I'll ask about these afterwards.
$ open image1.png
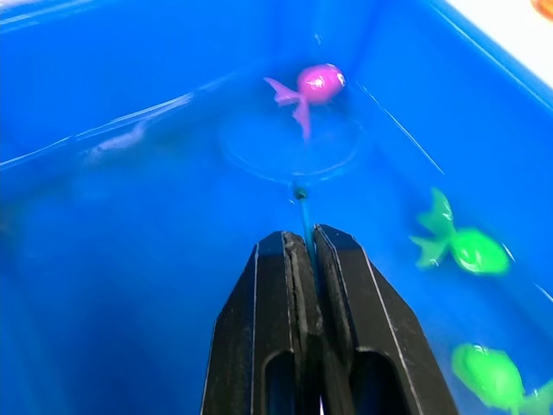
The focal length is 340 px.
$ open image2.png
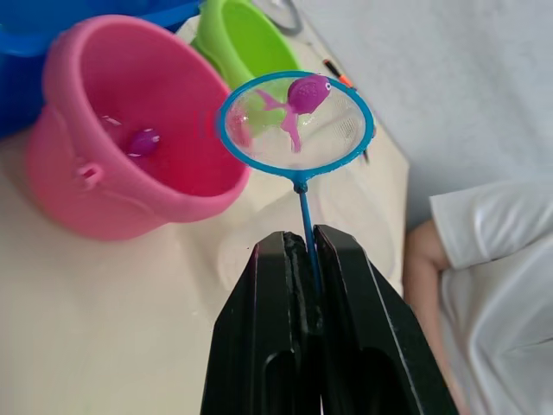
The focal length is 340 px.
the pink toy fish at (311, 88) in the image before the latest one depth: 6 inches.
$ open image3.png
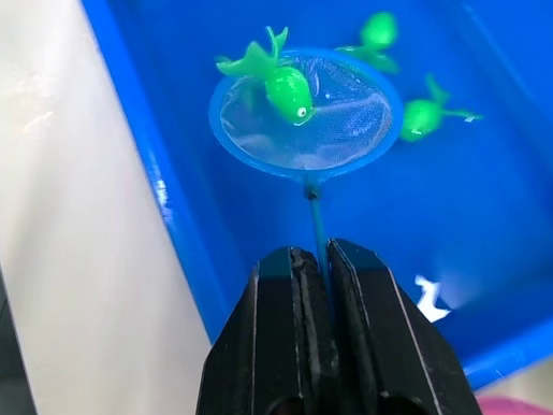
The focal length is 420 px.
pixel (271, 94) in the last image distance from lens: 6 inches.
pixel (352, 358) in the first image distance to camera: 2 inches.
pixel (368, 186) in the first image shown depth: 6 inches.
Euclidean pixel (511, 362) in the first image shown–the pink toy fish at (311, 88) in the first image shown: 5 inches.
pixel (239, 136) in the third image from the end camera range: 6 inches.
